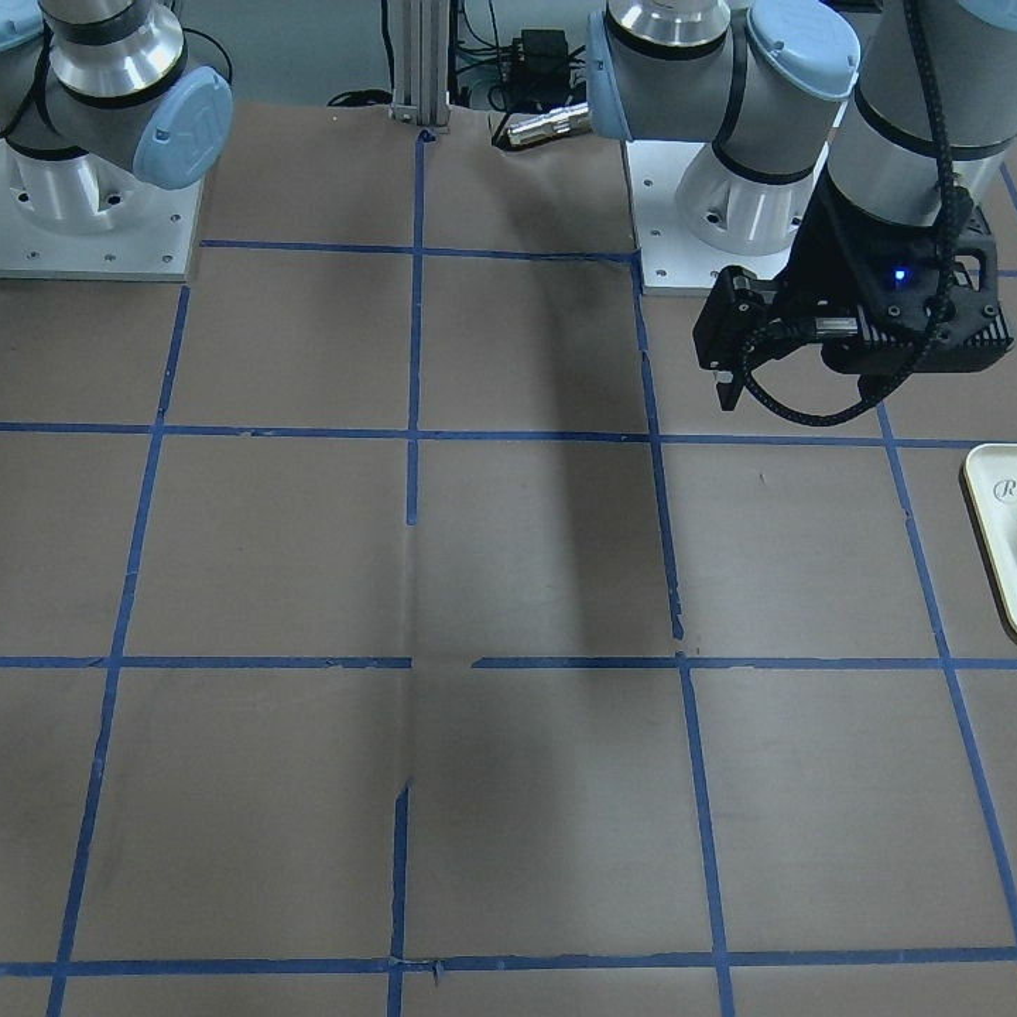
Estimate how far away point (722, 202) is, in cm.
106.9
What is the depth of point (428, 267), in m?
1.08
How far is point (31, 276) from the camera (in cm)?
104.4
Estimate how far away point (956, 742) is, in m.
0.84
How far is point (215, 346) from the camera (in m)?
1.01
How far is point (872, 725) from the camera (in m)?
0.84
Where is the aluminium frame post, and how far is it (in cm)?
(421, 28), 109.3 cm
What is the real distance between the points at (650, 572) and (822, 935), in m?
0.33
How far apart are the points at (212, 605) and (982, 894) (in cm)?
67.7
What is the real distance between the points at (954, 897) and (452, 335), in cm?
68.6
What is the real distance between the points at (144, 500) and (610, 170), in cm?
65.5
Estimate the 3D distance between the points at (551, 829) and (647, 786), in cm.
8.8
